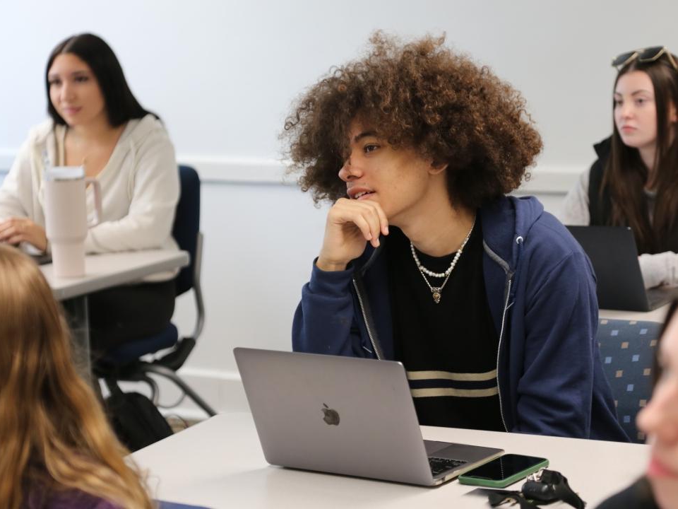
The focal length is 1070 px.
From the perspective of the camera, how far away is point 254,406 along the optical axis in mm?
1522

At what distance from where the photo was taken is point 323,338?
1906mm

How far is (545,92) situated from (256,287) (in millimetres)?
1370

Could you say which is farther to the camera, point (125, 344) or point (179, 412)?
point (179, 412)

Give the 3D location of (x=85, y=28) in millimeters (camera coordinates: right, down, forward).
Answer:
(-1030, -918, 4358)

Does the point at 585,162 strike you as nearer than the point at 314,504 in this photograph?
No

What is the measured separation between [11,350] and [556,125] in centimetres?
272

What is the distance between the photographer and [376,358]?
193 centimetres

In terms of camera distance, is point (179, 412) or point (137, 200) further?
point (179, 412)

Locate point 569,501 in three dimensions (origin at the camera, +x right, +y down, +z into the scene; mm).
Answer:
(280, 300, 1287)

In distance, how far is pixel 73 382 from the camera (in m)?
1.23

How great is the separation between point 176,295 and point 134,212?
0.31 metres

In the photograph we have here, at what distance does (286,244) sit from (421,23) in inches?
38.7

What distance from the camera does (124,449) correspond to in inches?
49.4

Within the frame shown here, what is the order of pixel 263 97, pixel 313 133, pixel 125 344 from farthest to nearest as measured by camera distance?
pixel 263 97, pixel 125 344, pixel 313 133

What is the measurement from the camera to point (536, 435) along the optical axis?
1.59 meters

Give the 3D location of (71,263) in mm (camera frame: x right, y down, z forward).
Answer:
(-684, 23, 2741)

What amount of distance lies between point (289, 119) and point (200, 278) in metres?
2.27

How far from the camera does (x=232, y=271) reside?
13.9 ft

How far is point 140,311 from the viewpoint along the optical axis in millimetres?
3265

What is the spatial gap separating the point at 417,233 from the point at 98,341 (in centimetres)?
157

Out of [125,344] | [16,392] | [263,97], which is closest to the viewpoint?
[16,392]

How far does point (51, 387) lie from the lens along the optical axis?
3.98 feet
